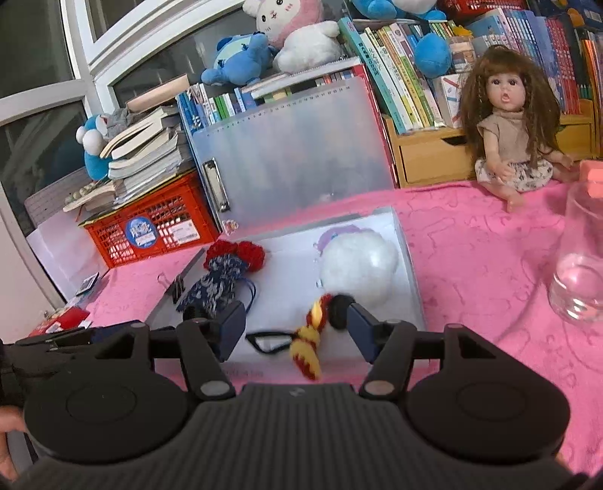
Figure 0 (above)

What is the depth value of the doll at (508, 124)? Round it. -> Around 0.31m.
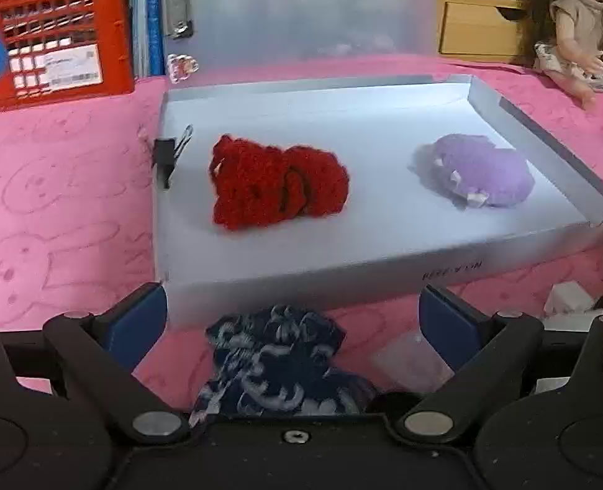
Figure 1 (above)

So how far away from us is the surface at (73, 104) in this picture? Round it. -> Around 0.42m.
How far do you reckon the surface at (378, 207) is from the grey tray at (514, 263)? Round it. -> Around 0.10m.
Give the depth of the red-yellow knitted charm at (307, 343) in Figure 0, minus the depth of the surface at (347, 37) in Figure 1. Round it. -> -0.30m.
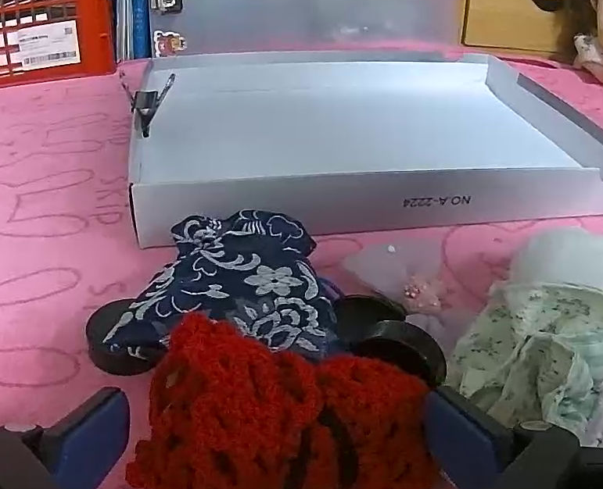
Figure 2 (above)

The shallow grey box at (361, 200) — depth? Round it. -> Around 0.28m.
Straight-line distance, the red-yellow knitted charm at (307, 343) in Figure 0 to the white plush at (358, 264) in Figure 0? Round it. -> Around 0.10m.
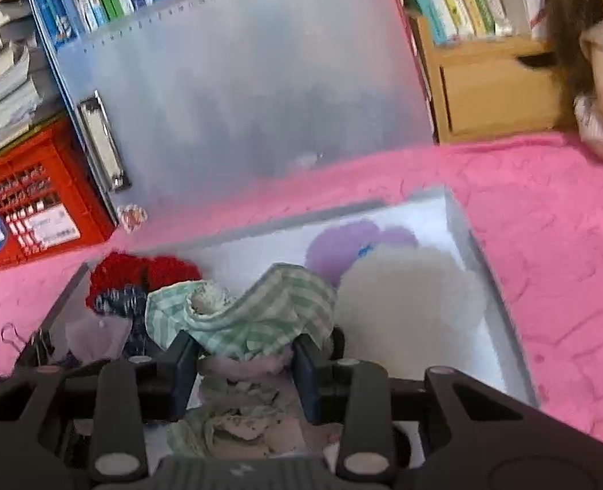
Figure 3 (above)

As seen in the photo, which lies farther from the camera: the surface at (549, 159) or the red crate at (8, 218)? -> The red crate at (8, 218).
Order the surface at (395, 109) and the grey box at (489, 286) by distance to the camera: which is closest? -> The grey box at (489, 286).
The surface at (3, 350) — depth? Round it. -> Around 0.31m.
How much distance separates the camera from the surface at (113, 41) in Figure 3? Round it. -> Around 0.33m.
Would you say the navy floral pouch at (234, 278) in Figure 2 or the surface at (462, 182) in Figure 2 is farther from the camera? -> The surface at (462, 182) in Figure 2.
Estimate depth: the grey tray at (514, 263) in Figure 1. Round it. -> Around 0.26m.
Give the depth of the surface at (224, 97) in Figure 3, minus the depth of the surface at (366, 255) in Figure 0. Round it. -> 0.11m.
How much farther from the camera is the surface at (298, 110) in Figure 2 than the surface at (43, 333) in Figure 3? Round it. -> 0.16m.
